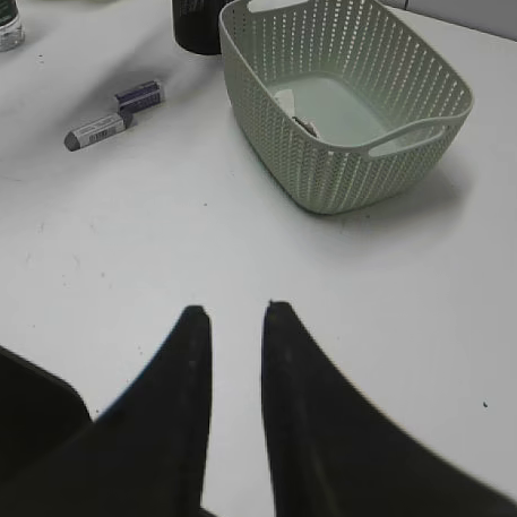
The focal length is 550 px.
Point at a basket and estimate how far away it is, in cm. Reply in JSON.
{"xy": [334, 173], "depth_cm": 39.5}
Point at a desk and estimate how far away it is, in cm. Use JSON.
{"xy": [424, 309], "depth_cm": 39.9}
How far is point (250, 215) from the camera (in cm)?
45.1
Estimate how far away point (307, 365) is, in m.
0.091
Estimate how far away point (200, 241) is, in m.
0.431
